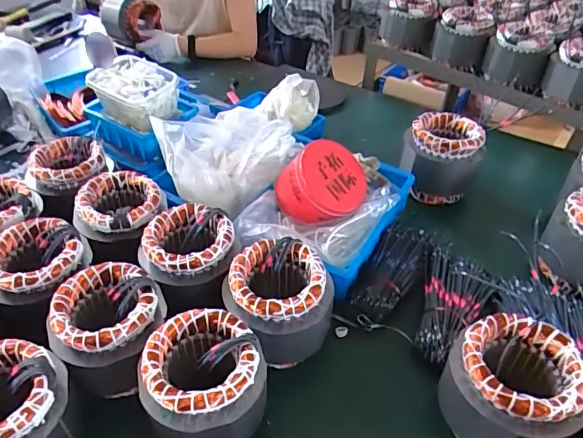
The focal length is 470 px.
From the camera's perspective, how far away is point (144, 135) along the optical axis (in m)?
0.864

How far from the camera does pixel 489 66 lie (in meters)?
1.300

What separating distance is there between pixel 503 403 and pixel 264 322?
0.290 m

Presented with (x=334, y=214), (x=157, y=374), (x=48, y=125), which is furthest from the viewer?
(x=48, y=125)

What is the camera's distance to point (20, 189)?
2.503 feet

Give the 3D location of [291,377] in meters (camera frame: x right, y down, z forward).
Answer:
(-0.001, 0.227, 0.666)

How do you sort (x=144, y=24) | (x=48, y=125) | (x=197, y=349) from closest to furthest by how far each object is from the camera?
(x=197, y=349)
(x=48, y=125)
(x=144, y=24)

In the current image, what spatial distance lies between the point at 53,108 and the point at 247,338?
0.857 metres

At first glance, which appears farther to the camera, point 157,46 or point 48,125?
point 157,46

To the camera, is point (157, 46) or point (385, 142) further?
point (157, 46)

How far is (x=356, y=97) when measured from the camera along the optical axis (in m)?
1.341

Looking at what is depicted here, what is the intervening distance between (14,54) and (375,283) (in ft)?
3.708

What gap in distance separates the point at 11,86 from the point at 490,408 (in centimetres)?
130.5

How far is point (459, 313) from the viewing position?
709 mm

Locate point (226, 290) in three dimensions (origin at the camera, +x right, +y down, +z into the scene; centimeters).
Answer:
(-9.2, 10.1, 65.1)

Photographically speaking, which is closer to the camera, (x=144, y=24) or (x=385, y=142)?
(x=385, y=142)

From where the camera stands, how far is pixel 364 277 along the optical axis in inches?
29.82

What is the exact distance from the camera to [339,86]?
1.354 m

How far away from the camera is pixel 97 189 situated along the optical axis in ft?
2.559

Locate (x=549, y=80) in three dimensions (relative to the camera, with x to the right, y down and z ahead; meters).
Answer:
(0.631, -0.341, 1.201)

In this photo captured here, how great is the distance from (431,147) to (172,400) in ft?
2.141

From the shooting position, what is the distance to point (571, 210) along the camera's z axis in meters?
0.751

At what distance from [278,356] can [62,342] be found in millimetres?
276
